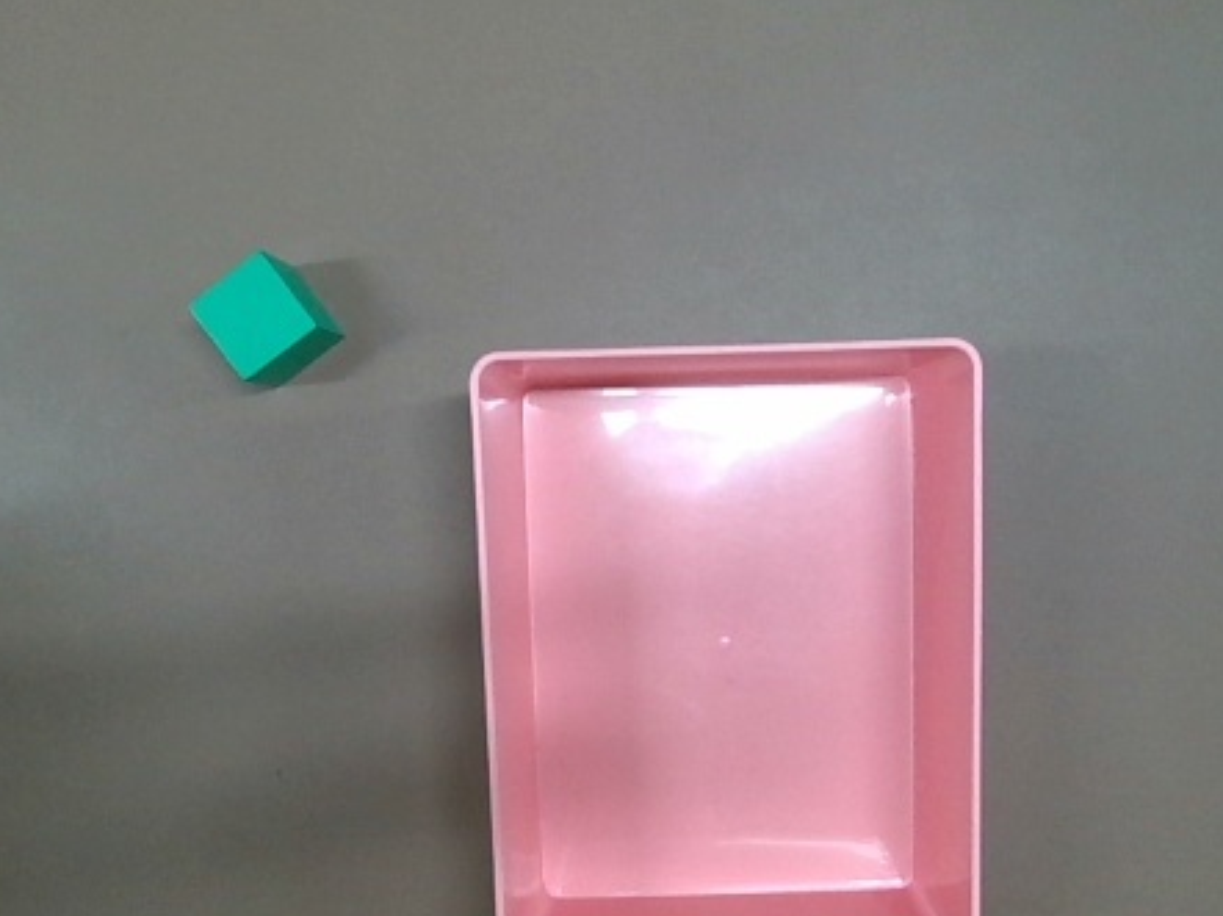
**Question:** If the wrist turned the camera away from the green cube located at (264, 322), would it be turning right or left?
**Answer:** right

**Question:** If the green cube located at (264, 322) swapped spots with whatever lies at the centre of the frame, would the centre item head right or left?
**Answer:** left

